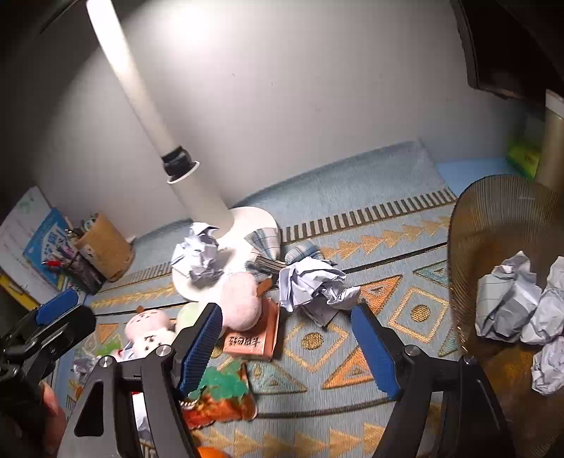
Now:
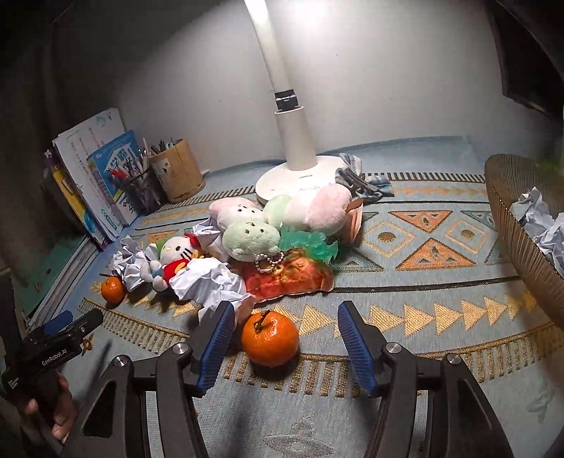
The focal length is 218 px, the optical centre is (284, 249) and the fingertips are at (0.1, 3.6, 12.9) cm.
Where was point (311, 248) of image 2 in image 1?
[222, 389]
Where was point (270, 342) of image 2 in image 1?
out of view
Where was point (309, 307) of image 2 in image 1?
[238, 432]
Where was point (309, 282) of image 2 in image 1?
[231, 414]
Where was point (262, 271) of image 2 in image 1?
[186, 409]
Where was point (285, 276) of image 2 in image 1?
[208, 411]
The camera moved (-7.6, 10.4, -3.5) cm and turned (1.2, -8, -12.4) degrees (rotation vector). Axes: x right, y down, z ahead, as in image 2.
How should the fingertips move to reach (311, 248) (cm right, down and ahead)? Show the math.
Same point in image 1: (222, 389)
Lens distortion: too large to triangulate
Depth by eye ≈ 18.2 cm
Right of the camera = (x − centre x) × depth / focal length = (311 − 284) × 18.2 / 218 = 2.3 cm
Down from the camera = (y − centre y) × depth / focal length = (248 − 249) × 18.2 / 218 = -0.1 cm
Offset = (right, down, depth) − fingertips = (2.3, -0.1, 18.2) − (0.1, 3.6, 12.9) = (2.2, -3.7, 5.3) cm
Between the fingers? no
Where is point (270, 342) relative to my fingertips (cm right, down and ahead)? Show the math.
Same point in image 1: out of view, so can't triangulate
Depth by eye ≈ 12.8 cm
Right of the camera ≈ -0.9 cm
Down from the camera ≈ 5.9 cm
Offset = (right, down, depth) − fingertips = (-0.9, 5.9, 12.8) − (0.1, 3.6, 12.9) = (-1.0, 2.3, -0.1) cm
Between the fingers? no
